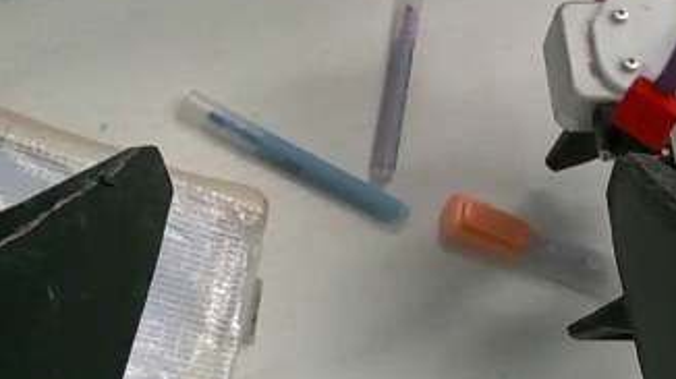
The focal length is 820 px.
1. Pushing it away from the image centre, which direction does the orange marker located at <492, 226> go: right or left?
right
2. Which of the two gets the larger horizontal pixel coordinate, the blue pen located at <297, 158> or the orange marker located at <492, 226>?
the orange marker
3. Seen from the wrist camera, if the arm fetches the blue pen located at <297, 158> and brings it back to the gripper's starting point, is the trip out a move to the left?
yes
